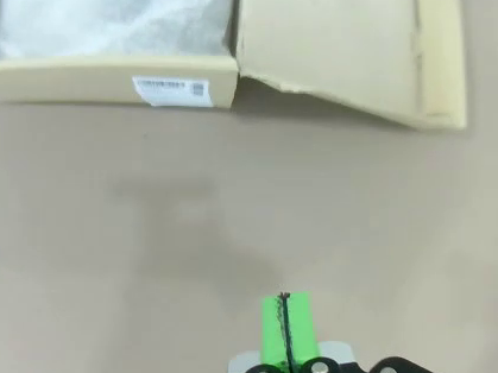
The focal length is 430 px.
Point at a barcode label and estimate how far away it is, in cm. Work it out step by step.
Pixel: (152, 86)
Endpoints: (135, 90), (209, 93)
Size in the image = √((209 - 135)² + (93 - 90)²) = 74 px
Actual size ≈ 5.1 cm
Depth = focal length · actual size / size in the image = 430 · 5.1 / 74 = 29.6 cm
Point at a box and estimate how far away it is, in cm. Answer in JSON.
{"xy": [348, 12], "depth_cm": 28.9}
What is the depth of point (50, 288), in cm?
36.0
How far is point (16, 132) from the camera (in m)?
0.353
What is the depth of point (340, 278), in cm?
36.9
